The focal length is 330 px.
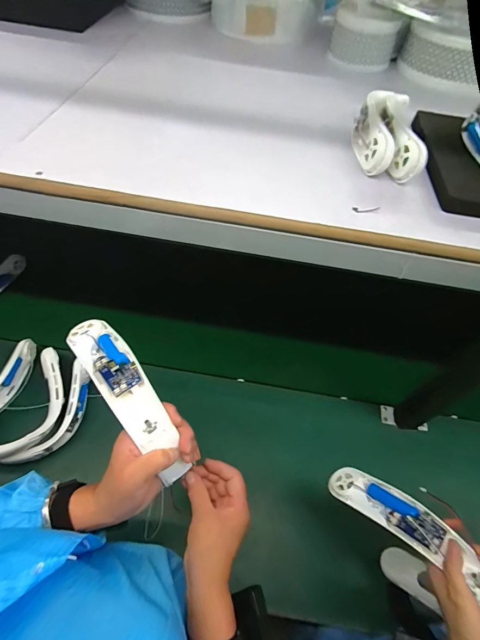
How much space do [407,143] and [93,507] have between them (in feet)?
1.828

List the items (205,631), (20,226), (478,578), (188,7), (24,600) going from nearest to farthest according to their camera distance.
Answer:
1. (24,600)
2. (205,631)
3. (478,578)
4. (188,7)
5. (20,226)

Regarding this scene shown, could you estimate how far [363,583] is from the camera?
0.569 m

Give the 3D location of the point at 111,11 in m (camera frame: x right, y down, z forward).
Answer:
(-0.276, -0.665, 0.708)

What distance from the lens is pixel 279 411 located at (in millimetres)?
708

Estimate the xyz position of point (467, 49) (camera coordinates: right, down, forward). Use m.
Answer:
(0.407, -0.484, 0.588)

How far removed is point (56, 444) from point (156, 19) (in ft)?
3.094

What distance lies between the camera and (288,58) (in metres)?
0.703

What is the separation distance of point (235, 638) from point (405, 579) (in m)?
0.331

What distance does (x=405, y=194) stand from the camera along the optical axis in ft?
1.418

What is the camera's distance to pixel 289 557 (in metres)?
0.598

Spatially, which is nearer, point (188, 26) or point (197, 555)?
point (197, 555)

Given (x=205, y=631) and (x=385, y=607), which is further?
(x=385, y=607)

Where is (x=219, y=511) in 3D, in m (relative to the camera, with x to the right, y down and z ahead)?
(-0.024, 0.221, 0.380)

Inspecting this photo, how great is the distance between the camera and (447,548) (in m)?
0.373

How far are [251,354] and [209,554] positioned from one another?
471 mm

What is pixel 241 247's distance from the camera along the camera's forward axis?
0.421 metres

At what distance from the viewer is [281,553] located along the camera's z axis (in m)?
0.602

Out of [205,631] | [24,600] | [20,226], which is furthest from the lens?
[20,226]

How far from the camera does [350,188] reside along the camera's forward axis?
464 millimetres

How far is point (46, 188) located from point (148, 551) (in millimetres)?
447

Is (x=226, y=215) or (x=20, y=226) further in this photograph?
(x=20, y=226)

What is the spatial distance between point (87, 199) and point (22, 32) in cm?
57.7
